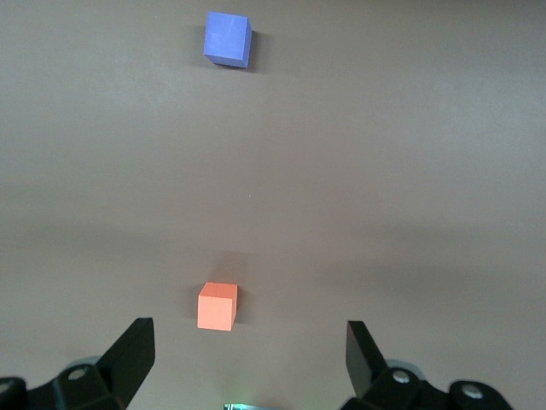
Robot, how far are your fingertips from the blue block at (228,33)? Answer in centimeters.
Approx. 44.9cm.
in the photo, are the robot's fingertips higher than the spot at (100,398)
Yes.
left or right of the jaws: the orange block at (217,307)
Left.
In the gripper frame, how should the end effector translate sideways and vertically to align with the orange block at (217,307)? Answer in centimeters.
8.7cm left, 16.3cm down.
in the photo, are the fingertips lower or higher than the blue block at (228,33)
Lower.
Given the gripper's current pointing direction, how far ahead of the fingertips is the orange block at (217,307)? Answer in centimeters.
Approx. 39.8cm.
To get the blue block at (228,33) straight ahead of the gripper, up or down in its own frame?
Up.
